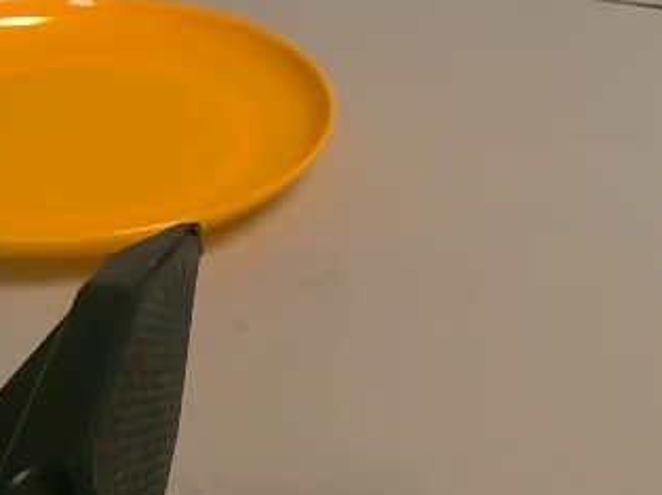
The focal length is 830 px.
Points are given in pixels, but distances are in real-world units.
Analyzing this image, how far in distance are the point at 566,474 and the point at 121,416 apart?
0.163 meters

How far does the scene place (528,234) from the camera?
1.001ft

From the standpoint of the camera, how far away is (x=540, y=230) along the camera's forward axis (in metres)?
0.308

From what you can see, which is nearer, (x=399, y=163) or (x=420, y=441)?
(x=420, y=441)

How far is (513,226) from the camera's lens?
0.308m

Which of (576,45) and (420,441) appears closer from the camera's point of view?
(420,441)

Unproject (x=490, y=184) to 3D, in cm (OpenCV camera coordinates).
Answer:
(6.4, -2.5, 32.8)

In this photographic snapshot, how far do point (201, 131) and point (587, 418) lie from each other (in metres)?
0.182

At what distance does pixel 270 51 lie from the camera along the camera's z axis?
0.366 metres

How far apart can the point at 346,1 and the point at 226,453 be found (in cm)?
31.1

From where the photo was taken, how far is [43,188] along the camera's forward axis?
29.1 cm

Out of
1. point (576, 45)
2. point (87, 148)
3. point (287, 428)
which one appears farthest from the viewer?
point (576, 45)

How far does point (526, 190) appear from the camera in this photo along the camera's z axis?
1.073ft

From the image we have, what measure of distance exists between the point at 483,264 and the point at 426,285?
25 millimetres

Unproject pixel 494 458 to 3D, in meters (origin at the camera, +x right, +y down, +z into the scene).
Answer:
(0.044, 0.057, 0.226)

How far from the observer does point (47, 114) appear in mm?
328

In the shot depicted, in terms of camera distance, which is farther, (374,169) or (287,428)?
(374,169)

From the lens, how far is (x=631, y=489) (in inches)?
8.73

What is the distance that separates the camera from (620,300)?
0.920ft

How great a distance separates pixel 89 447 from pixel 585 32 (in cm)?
43.4

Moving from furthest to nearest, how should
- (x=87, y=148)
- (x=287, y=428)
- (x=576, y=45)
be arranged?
(x=576, y=45) > (x=87, y=148) > (x=287, y=428)

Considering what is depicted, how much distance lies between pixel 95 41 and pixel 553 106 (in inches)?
8.37

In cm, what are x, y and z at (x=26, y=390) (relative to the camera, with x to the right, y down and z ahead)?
(-3.2, 1.5, 8.9)
